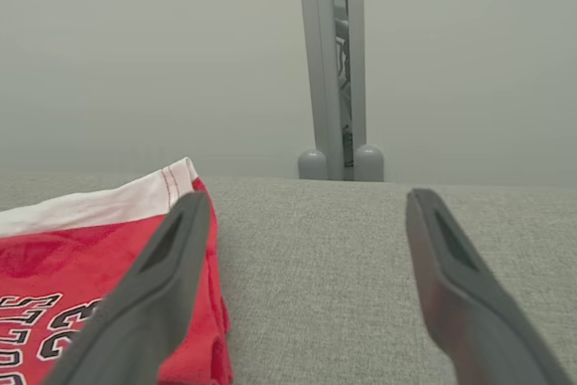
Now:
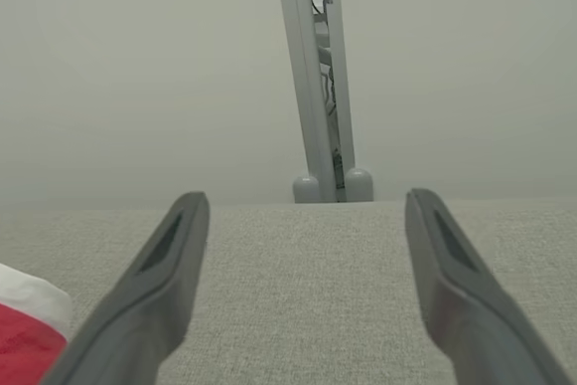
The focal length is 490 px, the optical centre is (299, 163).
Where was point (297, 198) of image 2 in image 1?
[301, 173]
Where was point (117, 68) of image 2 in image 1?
[117, 23]
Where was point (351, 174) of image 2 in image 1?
[361, 152]
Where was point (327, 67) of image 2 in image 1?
[342, 40]
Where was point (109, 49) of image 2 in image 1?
[109, 1]
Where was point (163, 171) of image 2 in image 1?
[161, 138]
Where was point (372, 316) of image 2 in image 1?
[381, 319]
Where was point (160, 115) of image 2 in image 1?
[160, 78]
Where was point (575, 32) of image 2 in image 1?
out of view
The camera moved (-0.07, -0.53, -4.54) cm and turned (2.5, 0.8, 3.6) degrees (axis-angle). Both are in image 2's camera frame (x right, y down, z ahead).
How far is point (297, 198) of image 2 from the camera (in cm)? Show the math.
In image 1: (301, 173)
Lens distortion: small
Corrected for the turn = (301, 173) rotated by (-2.5, -0.8, -3.6) degrees = (295, 194)
Disparity in y = 194 - 198 = -4 px, too small to triangulate
Estimated depth ~ 71.3 cm
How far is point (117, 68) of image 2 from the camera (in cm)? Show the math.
In image 1: (117, 23)
Lens distortion: small
Corrected for the turn = (117, 23) rotated by (-2.5, -0.8, -3.6) degrees = (103, 57)
Disparity in x = 103 - 117 = -14 px
Pixels from centre = 103 - 299 = -196 px
Depth = (focal length * move right - pixels from centre * move ahead) / disparity = (490 * (-0.07) - (-196) * (-4.54)) / (-14) = (-34.3 - 889.84) / (-14) = -924.14 / (-14) = 66.0 cm
